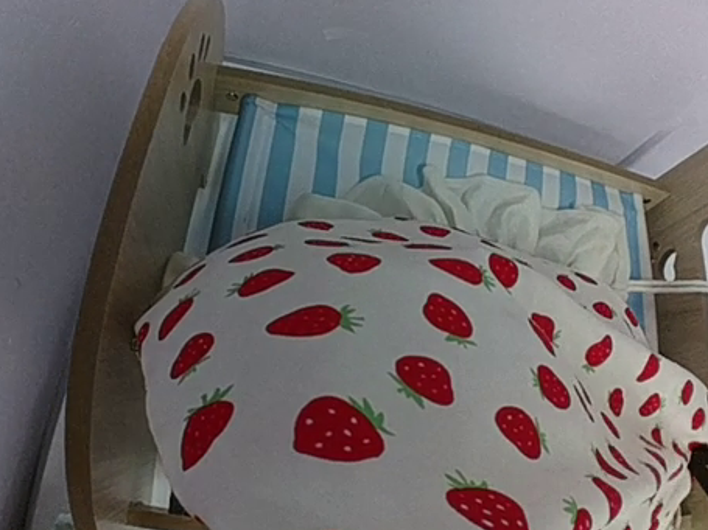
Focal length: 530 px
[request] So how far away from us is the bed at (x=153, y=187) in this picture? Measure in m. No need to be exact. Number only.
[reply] 0.24
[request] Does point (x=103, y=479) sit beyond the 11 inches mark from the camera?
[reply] no
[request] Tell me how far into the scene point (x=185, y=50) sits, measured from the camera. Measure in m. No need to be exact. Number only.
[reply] 0.25
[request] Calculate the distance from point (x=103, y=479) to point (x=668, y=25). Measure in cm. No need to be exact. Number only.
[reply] 55
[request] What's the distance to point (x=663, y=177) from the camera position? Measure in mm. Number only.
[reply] 504
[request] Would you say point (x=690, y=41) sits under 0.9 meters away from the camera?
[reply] yes
